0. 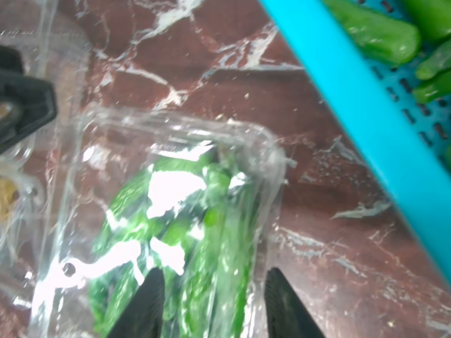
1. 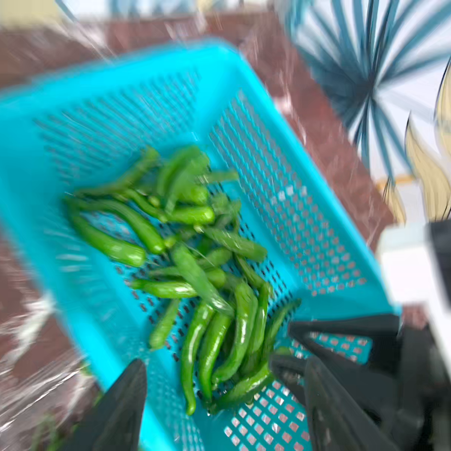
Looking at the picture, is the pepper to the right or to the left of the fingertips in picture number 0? right
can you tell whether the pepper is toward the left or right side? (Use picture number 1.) left
